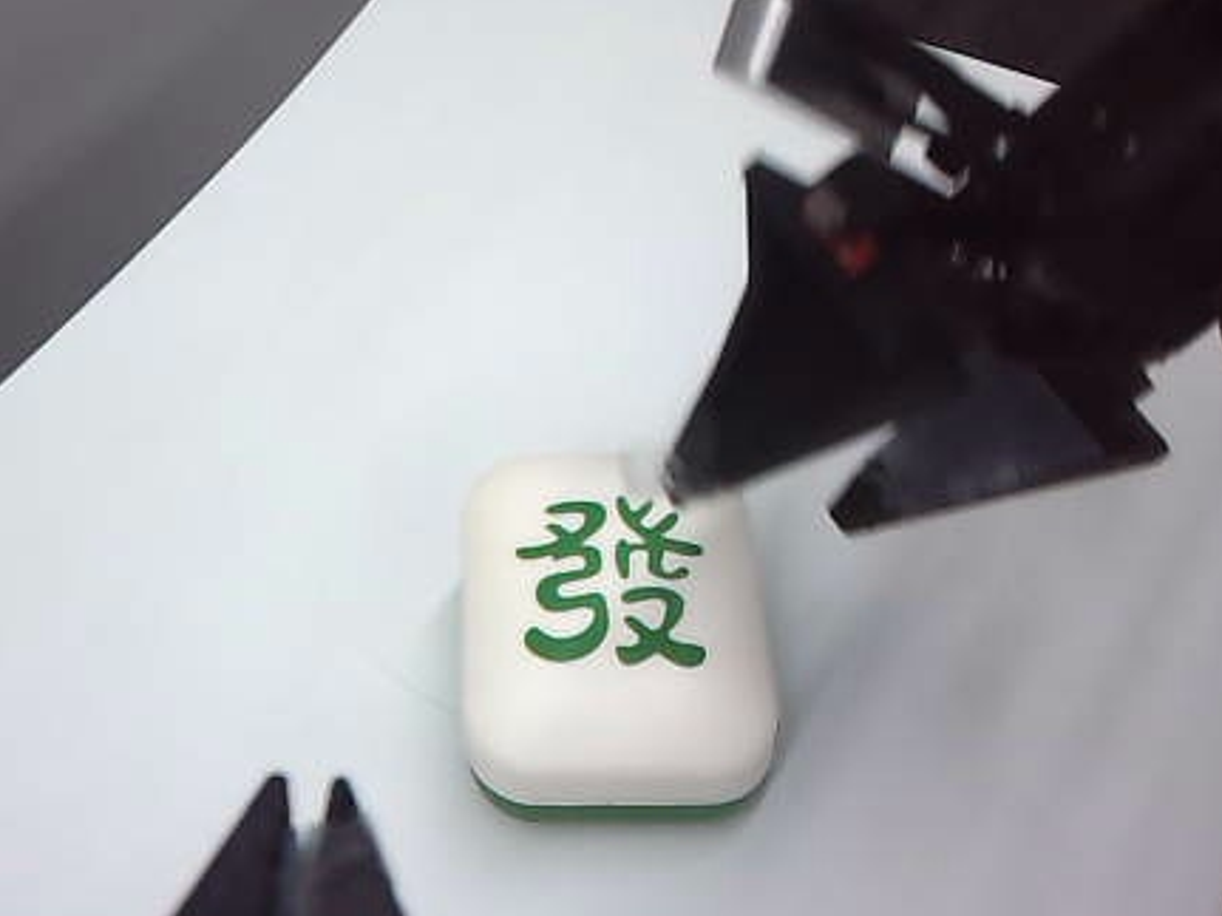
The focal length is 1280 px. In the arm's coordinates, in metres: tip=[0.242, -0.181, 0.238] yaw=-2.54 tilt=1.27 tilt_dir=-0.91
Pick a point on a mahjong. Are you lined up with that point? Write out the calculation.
Mahjong: at (608, 630)
Going straight down, the gripper lands: below the image
Error right in the image ≈ 0.018 m
Error up in the image ≈ 0.143 m
Image right, in the arm's axes = (cos(yaw), sin(yaw)) = (cos(-2.54), sin(-2.54)) = (-0.824, -0.566)
Image up, in the arm's axes = (-sin(yaw), cos(yaw)) = (0.566, -0.824)
Move = error right × image right + error up × image up = 0.018 × (-0.824, -0.566) + 0.143 × (0.566, -0.824) = (0.066, -0.128) m
New position = tip + move = (0.242, -0.181) + (0.066, -0.128) = (0.308, -0.309) m
Distance to move = √(0.066² + (-0.128)²) = 0.144 m
Lined up (within 0.02 m)? 0.144 ≥ 0.02, so no
